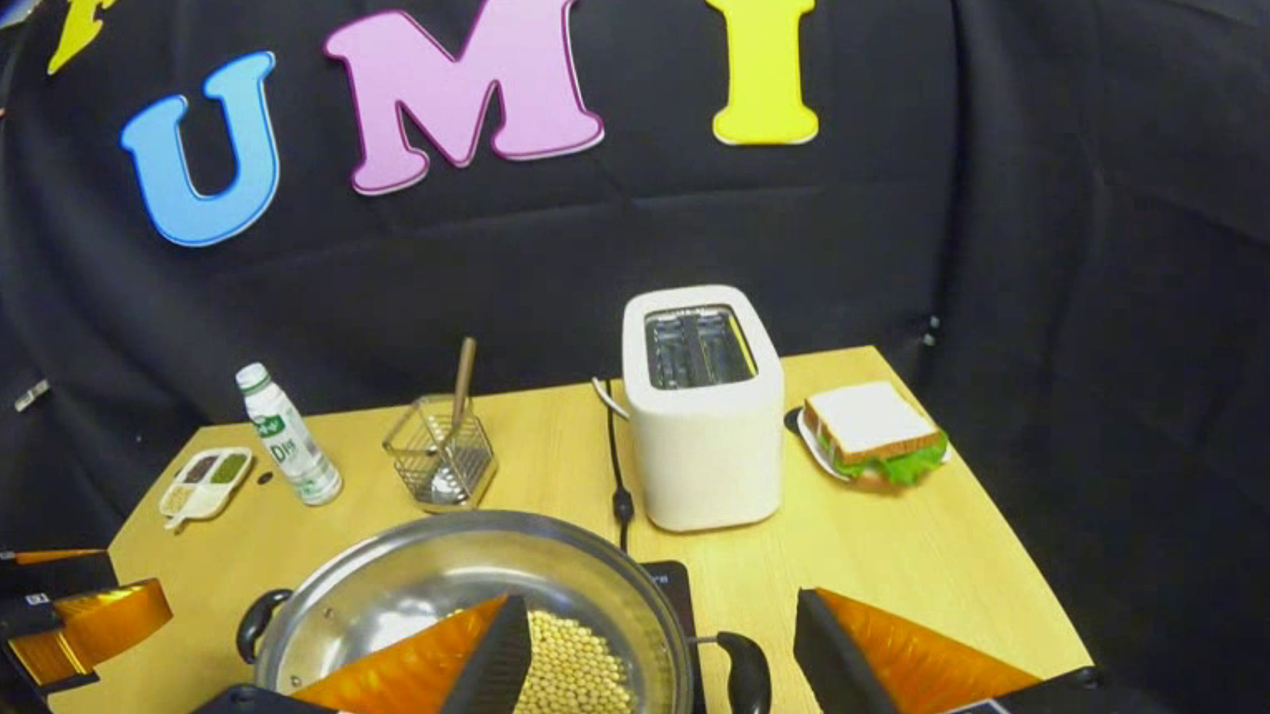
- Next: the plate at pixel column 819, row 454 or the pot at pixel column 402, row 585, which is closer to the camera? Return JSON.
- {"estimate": "pot"}
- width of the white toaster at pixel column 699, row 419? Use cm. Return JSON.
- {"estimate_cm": 12.4}
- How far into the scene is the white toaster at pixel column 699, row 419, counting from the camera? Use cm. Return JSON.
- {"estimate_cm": 39.8}
